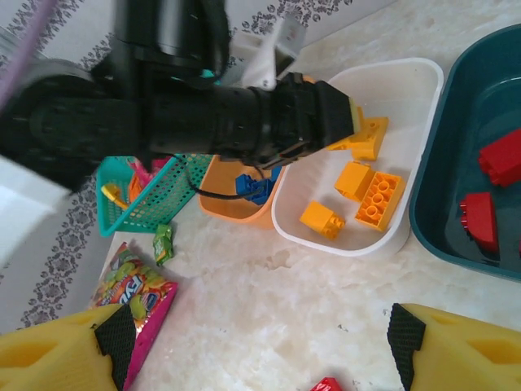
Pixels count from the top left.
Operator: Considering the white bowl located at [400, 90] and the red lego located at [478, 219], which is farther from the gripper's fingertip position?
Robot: the white bowl
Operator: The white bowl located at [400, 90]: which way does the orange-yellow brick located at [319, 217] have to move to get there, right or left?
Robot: right
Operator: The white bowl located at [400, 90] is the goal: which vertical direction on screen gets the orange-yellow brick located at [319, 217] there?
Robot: up
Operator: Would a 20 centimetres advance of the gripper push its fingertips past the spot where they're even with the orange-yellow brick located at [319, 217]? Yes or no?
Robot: no
